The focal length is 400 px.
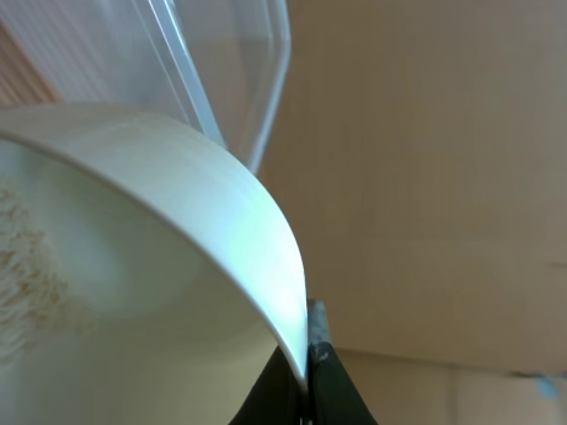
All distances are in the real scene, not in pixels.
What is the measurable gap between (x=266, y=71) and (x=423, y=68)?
0.233 meters

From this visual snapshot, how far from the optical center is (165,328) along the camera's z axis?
0.483ft

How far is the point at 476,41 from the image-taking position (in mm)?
438

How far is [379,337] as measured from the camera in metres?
1.178

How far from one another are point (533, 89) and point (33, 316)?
1.769 feet

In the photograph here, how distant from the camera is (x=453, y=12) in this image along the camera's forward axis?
0.421 meters

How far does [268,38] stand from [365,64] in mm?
186

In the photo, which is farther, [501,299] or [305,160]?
[501,299]

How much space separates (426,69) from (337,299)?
2.255ft

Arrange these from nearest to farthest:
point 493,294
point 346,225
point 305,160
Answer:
point 305,160 < point 346,225 < point 493,294

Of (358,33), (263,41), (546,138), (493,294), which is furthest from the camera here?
(493,294)

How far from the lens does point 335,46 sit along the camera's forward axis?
0.483 metres

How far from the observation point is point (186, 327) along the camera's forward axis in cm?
14.5

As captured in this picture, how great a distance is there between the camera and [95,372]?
0.141 metres

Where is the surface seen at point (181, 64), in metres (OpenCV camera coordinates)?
(-0.048, -0.070, 0.192)

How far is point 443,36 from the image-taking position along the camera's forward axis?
0.442 meters

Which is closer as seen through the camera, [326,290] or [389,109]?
[389,109]

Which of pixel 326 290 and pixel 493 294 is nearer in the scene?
pixel 493 294

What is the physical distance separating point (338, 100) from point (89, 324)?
0.466 meters

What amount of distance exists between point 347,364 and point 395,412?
0.202 metres

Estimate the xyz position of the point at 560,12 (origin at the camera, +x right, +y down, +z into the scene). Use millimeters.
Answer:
(286, -207, 395)

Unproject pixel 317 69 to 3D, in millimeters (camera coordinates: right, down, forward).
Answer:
(45, -184, 513)

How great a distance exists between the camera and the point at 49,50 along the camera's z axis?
0.769 feet
